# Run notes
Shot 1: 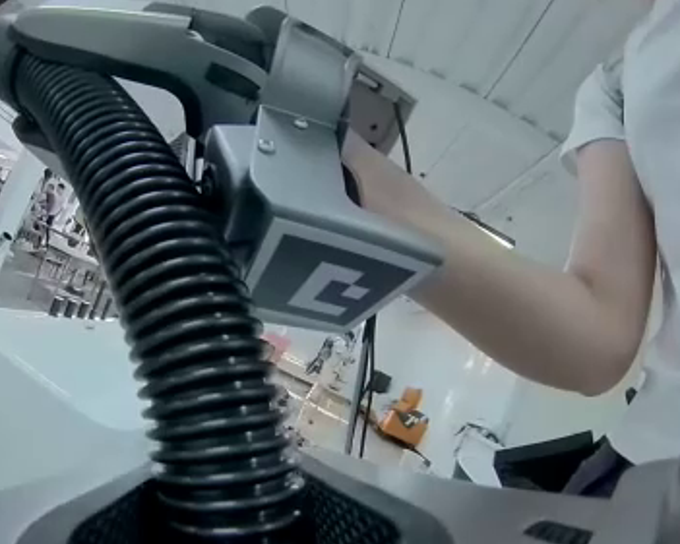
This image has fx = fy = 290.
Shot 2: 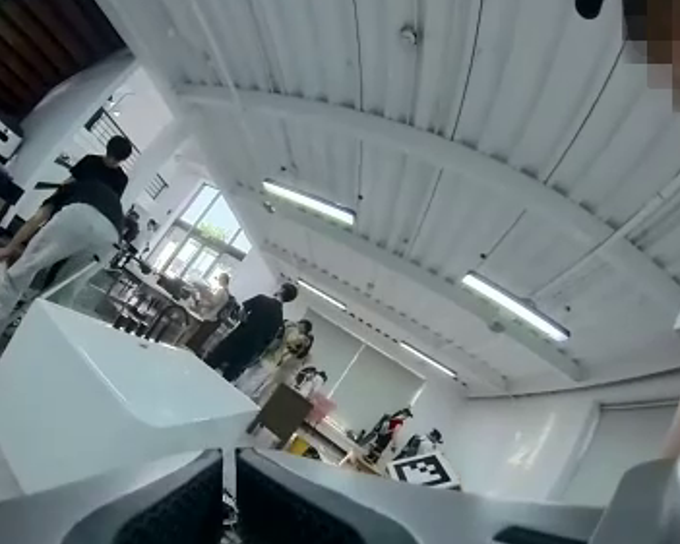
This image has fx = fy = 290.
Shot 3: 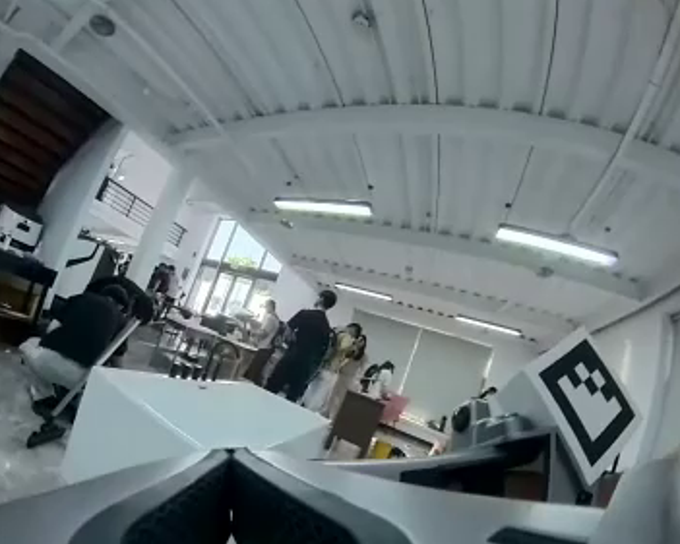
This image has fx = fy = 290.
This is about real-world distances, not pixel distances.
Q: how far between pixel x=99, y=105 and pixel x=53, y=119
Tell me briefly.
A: Looks like 0.73 m.
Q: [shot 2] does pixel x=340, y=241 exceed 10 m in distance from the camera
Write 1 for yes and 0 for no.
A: 0
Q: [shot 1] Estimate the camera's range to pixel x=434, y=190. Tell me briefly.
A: Roughly 3.22 m from the viewpoint.
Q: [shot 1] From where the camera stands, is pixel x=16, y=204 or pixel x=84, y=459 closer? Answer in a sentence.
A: That's pixel x=84, y=459.
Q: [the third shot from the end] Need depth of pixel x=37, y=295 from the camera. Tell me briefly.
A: 2.25 m or so.
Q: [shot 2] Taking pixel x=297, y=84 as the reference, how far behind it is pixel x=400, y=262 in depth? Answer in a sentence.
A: Pixel x=400, y=262 sits 1.62 m further back.
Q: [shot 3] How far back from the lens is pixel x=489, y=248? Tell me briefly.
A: Close to 3.66 m.
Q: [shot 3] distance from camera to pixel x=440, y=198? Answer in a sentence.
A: The depth is 3.22 m.
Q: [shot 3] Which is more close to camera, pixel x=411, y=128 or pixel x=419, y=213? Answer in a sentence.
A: Pretty sure it's pixel x=411, y=128.
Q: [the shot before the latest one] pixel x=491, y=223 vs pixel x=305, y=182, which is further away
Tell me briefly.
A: Pixel x=305, y=182, by depth.
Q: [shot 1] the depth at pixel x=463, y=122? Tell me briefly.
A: 2.29 m or so.
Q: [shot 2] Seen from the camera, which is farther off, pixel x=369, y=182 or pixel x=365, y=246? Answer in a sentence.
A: That would be pixel x=365, y=246.
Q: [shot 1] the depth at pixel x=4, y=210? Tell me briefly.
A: Approximately 1.52 m.
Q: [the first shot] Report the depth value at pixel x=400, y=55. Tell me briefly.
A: Estimated at 1.92 m.
